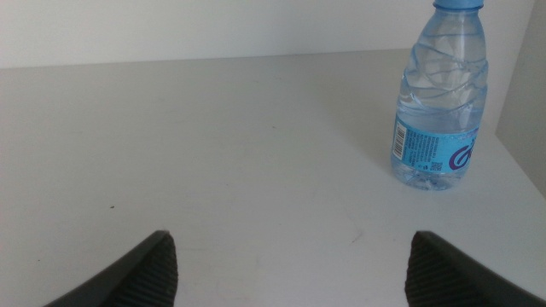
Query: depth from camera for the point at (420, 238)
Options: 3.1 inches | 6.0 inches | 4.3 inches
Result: 4.3 inches
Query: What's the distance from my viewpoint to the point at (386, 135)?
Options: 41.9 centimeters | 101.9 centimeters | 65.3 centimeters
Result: 41.9 centimeters
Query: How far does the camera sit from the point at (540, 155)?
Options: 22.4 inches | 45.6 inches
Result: 22.4 inches
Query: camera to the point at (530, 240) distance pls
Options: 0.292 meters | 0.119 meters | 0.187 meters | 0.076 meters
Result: 0.292 meters
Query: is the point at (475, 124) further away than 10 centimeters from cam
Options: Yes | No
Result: Yes
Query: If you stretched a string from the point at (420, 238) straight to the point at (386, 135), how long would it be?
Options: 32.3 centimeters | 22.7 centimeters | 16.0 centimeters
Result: 32.3 centimeters
